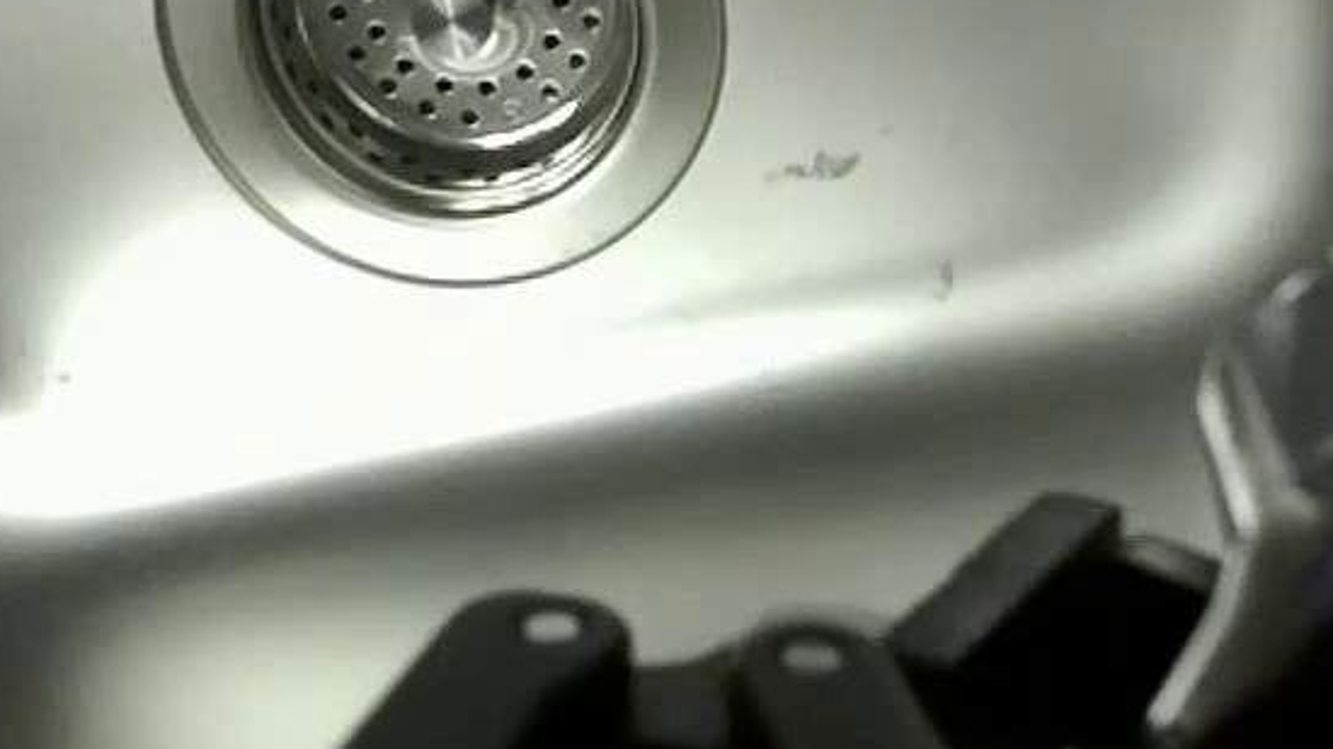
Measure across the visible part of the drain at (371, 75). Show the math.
Real size ≈ 12.6 cm
Endpoints: (178, 99), (727, 33)
Size in the image = √((727 − 178)² + (99 − 33)²) = 553 px
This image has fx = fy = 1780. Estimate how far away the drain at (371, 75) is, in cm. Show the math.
Distance from the camera = focal length × real size ÷ size in the image = 1780 × 12.6 ÷ 553 = 40.6 cm
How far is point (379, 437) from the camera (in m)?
0.445
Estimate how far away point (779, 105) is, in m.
0.406
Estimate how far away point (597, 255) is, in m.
0.425
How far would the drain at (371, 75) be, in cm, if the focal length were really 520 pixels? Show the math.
Distance from the camera = focal length × real size ÷ size in the image = 520 × 12.6 ÷ 553 = 11.8 cm
